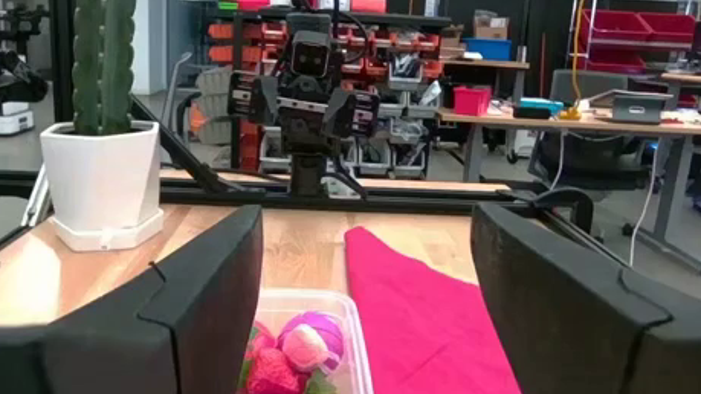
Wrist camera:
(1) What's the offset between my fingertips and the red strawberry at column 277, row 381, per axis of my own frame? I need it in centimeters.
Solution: 3.7 cm to the left, 19.9 cm down, 14.5 cm forward
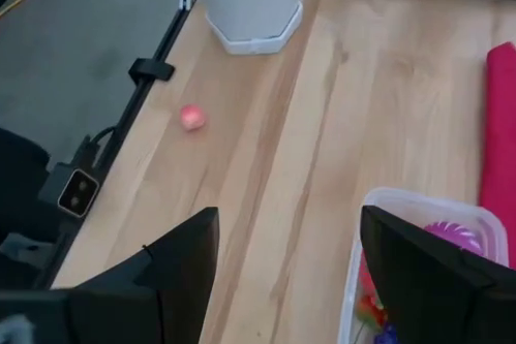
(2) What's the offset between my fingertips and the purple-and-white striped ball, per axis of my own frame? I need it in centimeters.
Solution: 15.9 cm to the right, 10.2 cm down, 15.5 cm forward
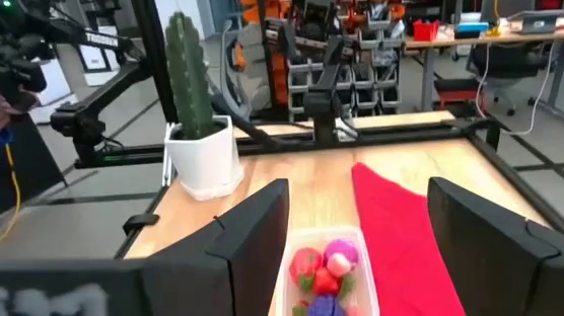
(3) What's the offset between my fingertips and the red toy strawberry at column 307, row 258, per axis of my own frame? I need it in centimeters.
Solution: 3.7 cm to the left, 27.0 cm down, 27.6 cm forward
